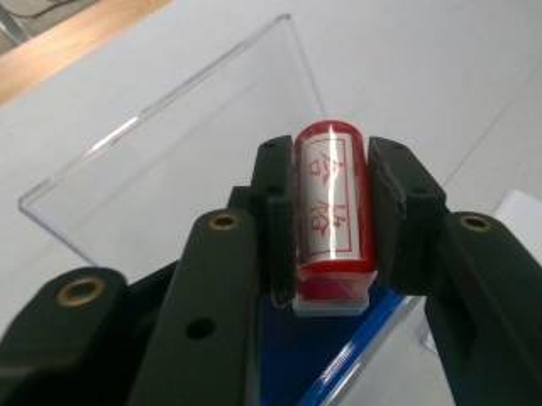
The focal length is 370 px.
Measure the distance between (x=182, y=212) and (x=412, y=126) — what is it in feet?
0.535

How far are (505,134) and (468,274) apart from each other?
21.4 cm

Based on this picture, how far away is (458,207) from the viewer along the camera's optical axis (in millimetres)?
209

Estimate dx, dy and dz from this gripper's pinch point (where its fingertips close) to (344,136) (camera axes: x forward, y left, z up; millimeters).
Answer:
(1, -7, 15)

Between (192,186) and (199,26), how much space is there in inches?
6.77

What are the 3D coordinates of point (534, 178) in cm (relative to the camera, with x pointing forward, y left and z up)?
(21.2, -16.3, 1.5)

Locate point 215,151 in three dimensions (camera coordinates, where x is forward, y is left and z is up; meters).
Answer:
(0.255, 0.037, 0.035)

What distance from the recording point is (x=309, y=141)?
111mm

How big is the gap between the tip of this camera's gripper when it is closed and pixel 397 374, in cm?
11.8

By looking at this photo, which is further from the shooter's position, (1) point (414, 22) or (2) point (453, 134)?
(1) point (414, 22)

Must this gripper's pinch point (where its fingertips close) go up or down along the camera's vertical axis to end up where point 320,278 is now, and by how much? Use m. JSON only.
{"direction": "down", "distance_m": 0.025}

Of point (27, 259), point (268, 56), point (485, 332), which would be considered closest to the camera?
point (485, 332)

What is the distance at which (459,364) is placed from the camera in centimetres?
6.7

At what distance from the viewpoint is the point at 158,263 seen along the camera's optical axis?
22.0 cm

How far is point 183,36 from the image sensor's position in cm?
32.8

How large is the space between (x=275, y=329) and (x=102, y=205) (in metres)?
0.141

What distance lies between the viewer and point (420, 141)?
237 mm

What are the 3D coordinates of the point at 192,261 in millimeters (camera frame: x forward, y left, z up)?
(69, 14, -11)

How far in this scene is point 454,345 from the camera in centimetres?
6.9

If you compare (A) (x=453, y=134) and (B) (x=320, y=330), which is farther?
(A) (x=453, y=134)

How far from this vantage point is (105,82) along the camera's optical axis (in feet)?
1.016

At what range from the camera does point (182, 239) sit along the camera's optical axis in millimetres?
226

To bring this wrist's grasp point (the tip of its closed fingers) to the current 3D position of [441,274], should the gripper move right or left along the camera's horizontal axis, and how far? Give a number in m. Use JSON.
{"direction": "right", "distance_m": 0.023}

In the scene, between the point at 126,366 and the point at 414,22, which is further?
the point at 414,22

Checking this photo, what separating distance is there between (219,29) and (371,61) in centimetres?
13.8

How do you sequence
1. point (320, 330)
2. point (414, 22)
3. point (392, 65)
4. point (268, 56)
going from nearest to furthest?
point (320, 330), point (268, 56), point (392, 65), point (414, 22)

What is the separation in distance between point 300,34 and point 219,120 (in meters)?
0.117
